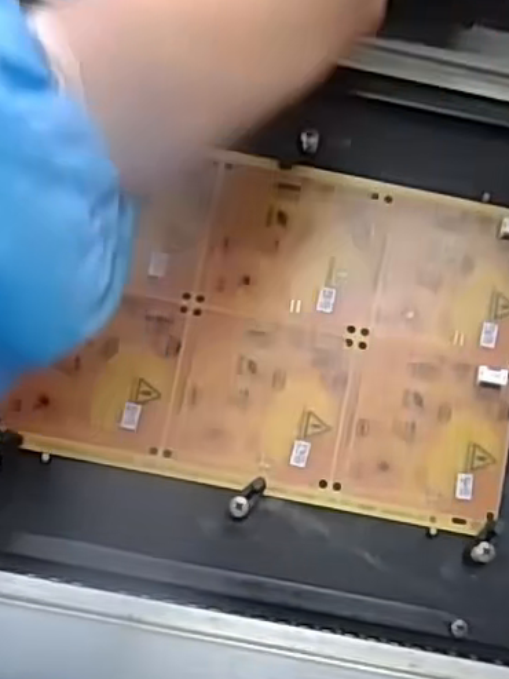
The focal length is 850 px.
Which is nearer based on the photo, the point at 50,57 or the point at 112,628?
the point at 50,57

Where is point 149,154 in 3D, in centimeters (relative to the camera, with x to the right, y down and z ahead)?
(-2.9, -5.1, 25.0)

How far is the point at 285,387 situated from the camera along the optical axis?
1.160 feet

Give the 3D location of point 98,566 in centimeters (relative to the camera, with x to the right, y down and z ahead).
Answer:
(-6.4, 9.2, 33.8)

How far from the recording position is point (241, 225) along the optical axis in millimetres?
373

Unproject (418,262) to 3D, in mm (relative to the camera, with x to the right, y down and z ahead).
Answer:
(72, -33, 372)

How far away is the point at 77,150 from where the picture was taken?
0.725 feet

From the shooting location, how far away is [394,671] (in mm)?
314

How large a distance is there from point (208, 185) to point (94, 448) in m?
0.123

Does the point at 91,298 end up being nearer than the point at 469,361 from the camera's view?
Yes

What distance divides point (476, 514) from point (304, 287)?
4.73 inches

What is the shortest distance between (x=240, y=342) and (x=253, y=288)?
0.95 inches

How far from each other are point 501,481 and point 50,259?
213mm

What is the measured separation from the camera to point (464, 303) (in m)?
0.367

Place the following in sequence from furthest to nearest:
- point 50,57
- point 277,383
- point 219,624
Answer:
point 277,383, point 219,624, point 50,57

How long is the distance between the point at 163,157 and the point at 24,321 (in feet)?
0.202

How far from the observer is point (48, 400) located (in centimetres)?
35.1

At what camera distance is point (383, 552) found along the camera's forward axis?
0.340 m

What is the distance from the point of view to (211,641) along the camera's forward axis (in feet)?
1.044

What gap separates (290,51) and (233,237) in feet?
0.403

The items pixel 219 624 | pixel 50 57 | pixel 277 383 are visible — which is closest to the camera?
pixel 50 57

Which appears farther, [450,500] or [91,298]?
[450,500]

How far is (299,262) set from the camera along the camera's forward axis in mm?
370
